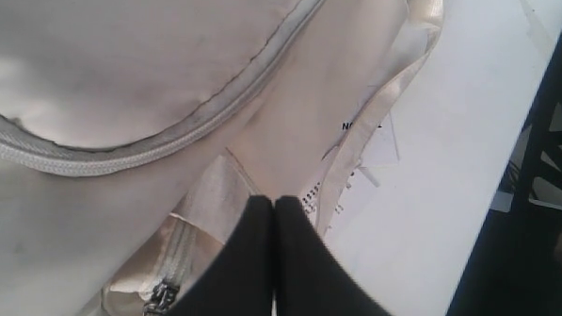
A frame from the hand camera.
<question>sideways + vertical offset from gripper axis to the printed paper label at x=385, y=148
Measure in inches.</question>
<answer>3.6 inches to the right, 3.5 inches down</answer>
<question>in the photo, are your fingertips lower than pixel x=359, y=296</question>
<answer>no</answer>
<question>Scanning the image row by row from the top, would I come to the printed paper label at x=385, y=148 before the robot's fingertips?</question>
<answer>yes</answer>
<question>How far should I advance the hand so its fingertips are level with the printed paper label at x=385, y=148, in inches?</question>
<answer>9.2 inches</answer>
